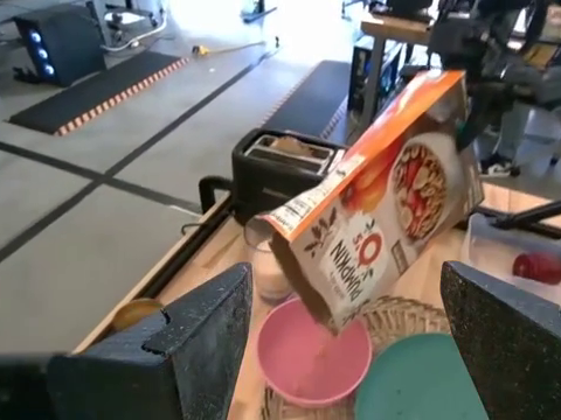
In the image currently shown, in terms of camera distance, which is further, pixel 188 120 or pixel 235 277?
pixel 188 120

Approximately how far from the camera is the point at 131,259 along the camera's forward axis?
5.737 feet

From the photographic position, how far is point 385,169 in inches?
15.36

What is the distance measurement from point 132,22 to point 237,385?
4201 millimetres

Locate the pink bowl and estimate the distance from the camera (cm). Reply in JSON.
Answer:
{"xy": [310, 355], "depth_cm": 51.2}

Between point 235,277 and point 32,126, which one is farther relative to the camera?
point 32,126

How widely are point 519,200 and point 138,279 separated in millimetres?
1465

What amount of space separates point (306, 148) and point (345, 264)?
13.19 inches

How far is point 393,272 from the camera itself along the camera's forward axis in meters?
0.478

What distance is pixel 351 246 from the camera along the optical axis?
15.76 inches

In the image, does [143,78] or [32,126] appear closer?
[32,126]

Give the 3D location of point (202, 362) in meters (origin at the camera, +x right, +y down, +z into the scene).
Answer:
(-0.014, 0.028, 0.071)

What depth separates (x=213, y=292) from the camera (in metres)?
0.084

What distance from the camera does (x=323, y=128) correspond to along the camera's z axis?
103.40 inches

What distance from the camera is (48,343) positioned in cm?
145.4

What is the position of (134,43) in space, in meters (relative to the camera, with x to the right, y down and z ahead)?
(-1.369, -1.579, 3.710)

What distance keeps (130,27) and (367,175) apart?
426.5 centimetres

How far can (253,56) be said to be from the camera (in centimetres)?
361.5
